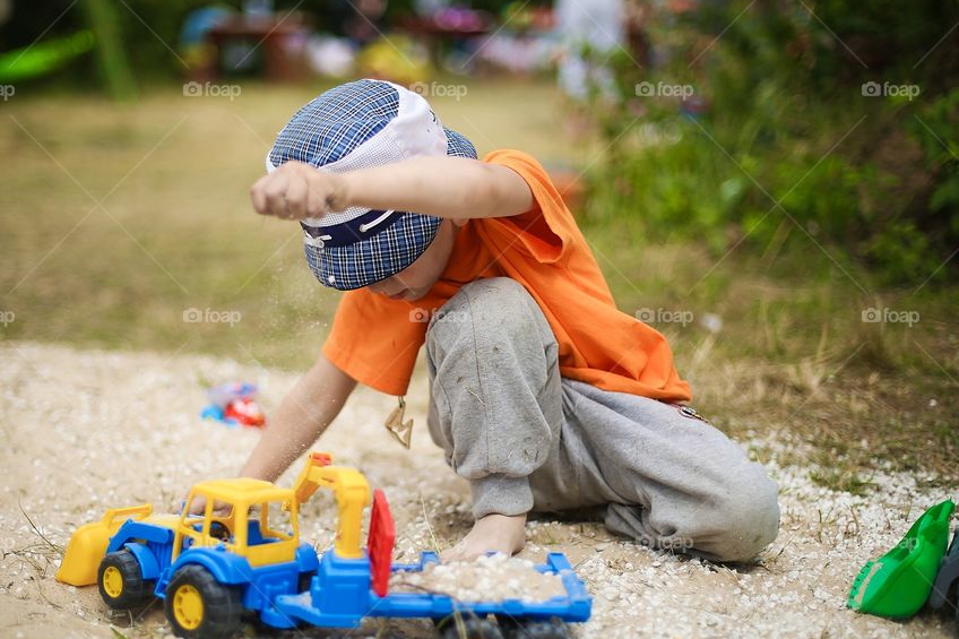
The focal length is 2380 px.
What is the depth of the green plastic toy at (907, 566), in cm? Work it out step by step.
Endpoints: (942, 501), (896, 619)
Real size: about 12.2 cm
Size in the image = sqrt((942 - 896)^2 + (619 - 501)^2) = 127 px
Distance = focal length * real size / size in the image = 2380 * 12.2 / 127 = 228.6 cm
